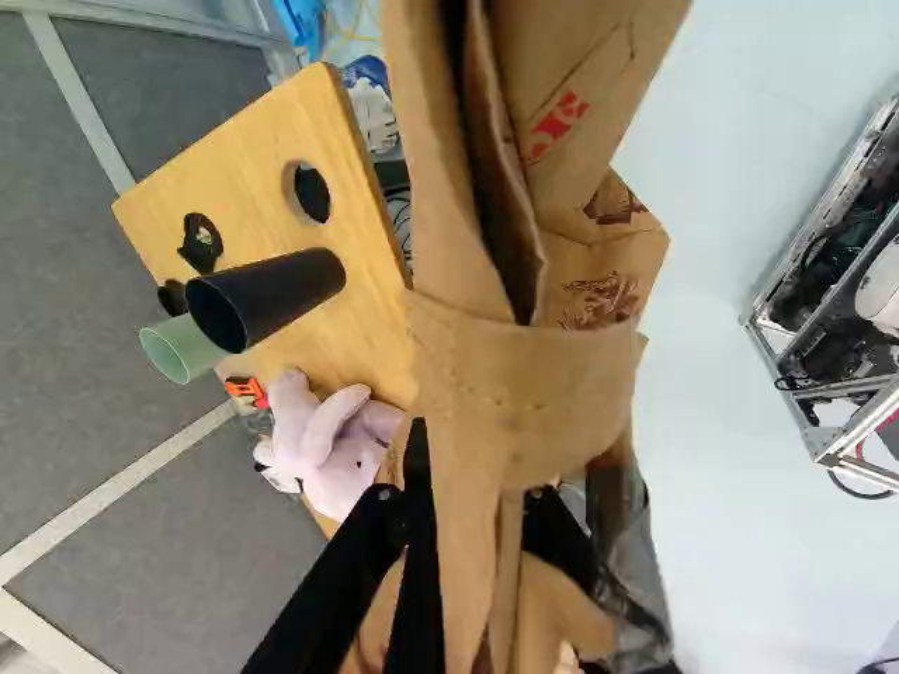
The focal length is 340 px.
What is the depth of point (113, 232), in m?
0.670
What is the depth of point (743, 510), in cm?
118.6
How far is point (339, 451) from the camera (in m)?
0.472
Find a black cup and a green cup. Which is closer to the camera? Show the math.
Black cup: pixel (267, 298), depth ≈ 36.2 cm
Green cup: pixel (179, 348), depth ≈ 43.1 cm
Depths: 36.2 < 43.1
Closer: black cup
